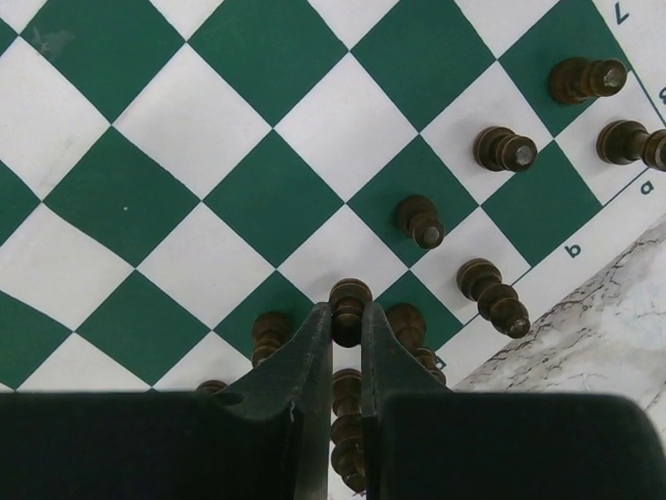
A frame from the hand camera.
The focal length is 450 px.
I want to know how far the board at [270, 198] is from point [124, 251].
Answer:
5.7 cm
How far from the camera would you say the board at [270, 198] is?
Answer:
16.8 cm
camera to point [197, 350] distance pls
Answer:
18.7 cm
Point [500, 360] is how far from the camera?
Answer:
19.6 cm
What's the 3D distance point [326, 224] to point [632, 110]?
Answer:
12.4 cm
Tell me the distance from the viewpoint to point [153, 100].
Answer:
15.6 cm
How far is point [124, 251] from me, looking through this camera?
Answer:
17.2 cm
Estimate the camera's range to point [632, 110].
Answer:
16.1 cm
